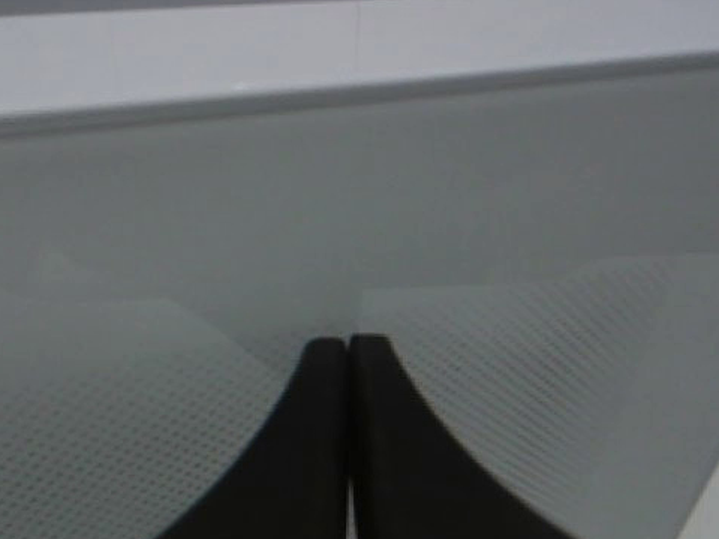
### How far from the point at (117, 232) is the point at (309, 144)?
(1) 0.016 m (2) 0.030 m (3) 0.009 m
2

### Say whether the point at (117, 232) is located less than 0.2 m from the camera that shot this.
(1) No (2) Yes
2

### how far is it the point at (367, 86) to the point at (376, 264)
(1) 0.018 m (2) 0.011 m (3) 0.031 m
3

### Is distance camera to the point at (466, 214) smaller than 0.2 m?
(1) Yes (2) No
1

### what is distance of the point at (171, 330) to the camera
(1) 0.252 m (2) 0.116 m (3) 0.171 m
2

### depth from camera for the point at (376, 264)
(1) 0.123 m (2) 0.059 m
1

